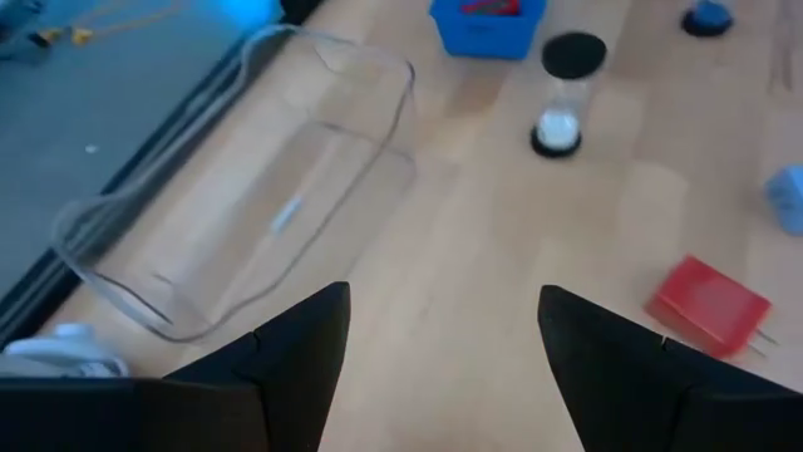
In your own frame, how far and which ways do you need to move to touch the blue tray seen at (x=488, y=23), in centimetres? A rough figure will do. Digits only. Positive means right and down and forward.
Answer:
(7, -11, 36)
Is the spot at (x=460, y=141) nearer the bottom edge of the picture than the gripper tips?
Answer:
no
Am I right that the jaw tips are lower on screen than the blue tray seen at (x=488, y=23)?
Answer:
yes
